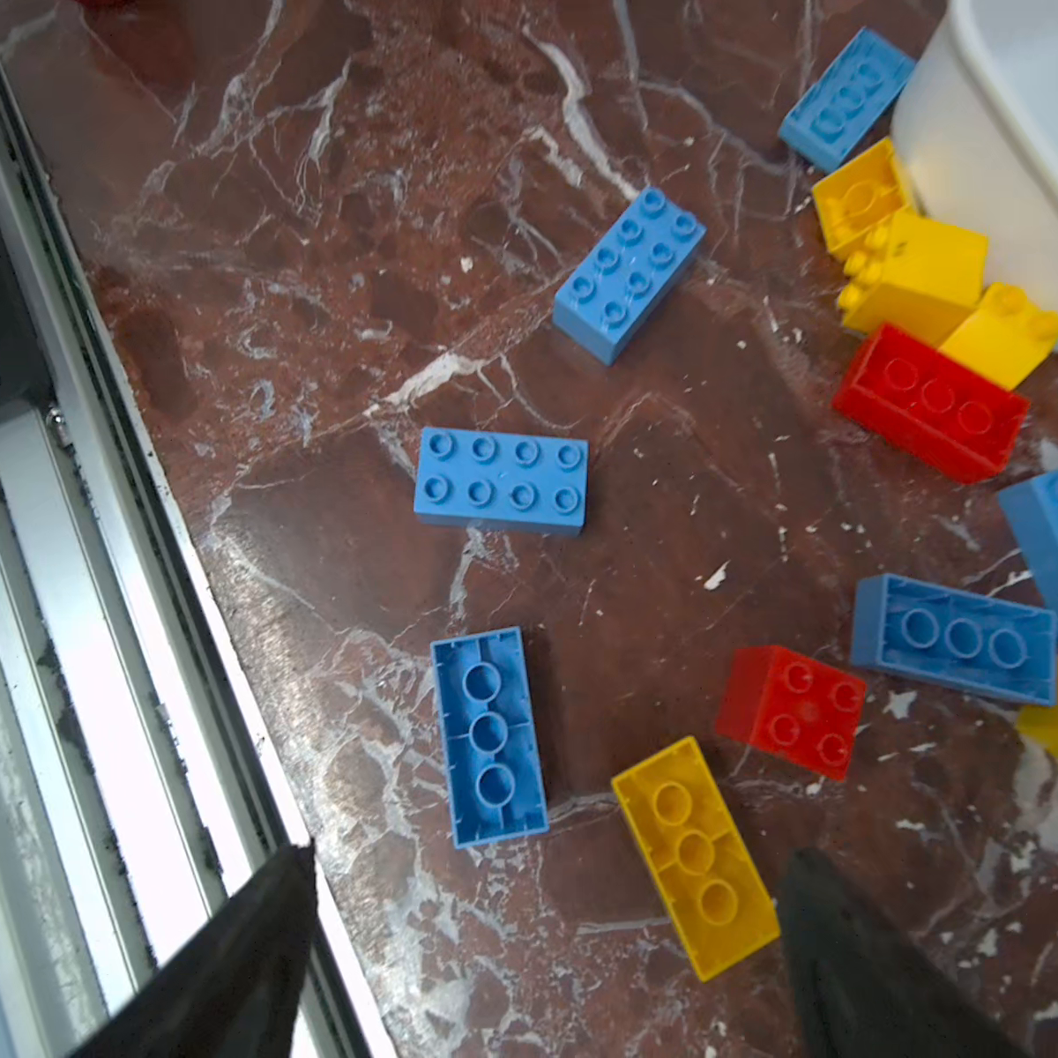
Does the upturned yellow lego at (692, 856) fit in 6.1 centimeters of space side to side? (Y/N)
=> Y
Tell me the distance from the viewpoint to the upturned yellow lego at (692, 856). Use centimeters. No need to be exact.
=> around 20 centimeters
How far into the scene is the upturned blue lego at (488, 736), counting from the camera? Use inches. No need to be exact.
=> around 8 inches
